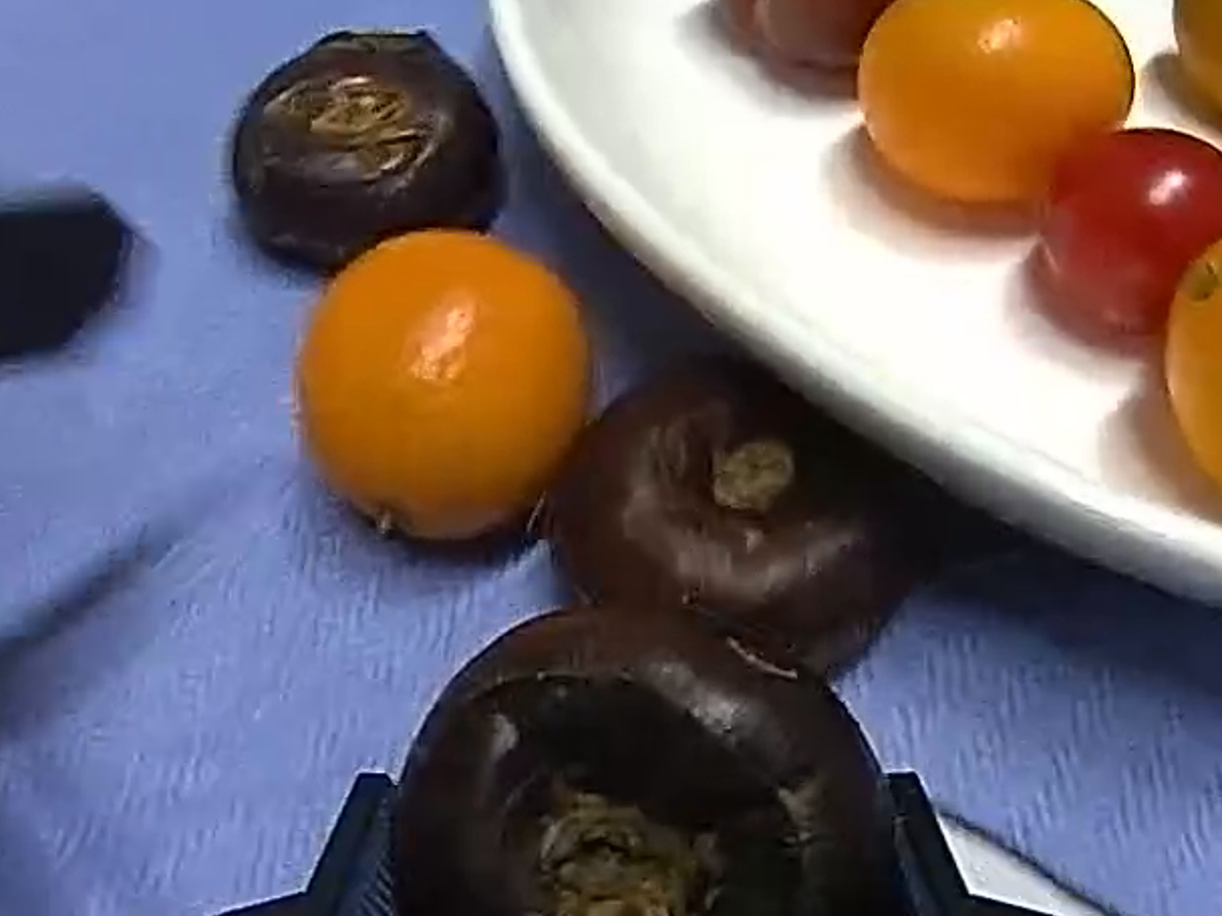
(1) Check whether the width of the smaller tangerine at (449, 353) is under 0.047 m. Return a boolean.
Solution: True
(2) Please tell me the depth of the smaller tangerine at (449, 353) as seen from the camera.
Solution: Around 135 mm.
